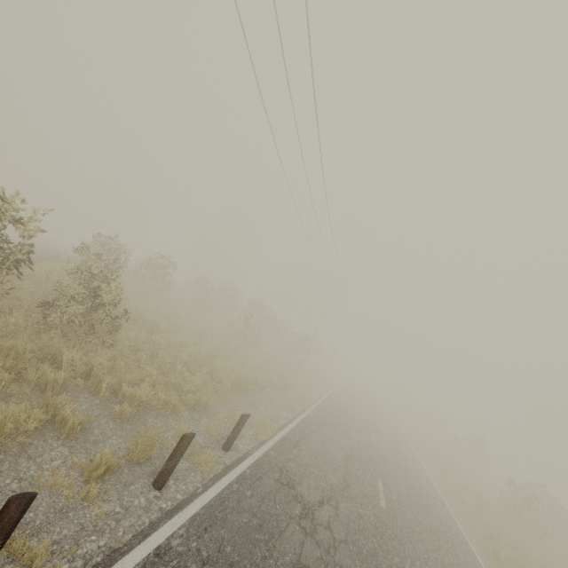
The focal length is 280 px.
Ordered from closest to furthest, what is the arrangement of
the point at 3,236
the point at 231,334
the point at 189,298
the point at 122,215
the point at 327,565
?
the point at 327,565 → the point at 3,236 → the point at 231,334 → the point at 189,298 → the point at 122,215

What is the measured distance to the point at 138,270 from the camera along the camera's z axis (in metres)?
19.8

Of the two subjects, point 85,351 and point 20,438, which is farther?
point 85,351

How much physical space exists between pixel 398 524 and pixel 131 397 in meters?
8.11

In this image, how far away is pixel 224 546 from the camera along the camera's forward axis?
4.29 m

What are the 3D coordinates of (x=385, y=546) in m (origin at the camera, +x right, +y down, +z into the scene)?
(2.37, 6.13, 6.64)

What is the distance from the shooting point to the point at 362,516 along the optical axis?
24.1 ft

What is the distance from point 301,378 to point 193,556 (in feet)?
62.7

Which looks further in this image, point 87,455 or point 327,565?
point 327,565

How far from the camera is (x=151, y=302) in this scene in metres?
16.4

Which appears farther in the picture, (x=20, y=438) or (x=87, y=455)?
(x=87, y=455)

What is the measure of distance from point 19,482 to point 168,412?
11.8 ft

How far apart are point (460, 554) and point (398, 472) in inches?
166

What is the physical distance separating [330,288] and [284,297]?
10.2 m

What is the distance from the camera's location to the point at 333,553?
17.7 feet

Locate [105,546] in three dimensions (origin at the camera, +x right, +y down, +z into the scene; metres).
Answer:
(-2.22, 3.26, 3.53)

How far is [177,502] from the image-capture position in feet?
15.6

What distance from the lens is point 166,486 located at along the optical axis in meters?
4.96

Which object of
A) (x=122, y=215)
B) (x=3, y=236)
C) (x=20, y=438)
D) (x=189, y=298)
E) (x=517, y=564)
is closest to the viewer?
(x=20, y=438)

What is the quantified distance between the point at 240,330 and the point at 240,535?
56.8 feet

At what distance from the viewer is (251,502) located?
5.53m

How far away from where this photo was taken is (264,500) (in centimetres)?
578
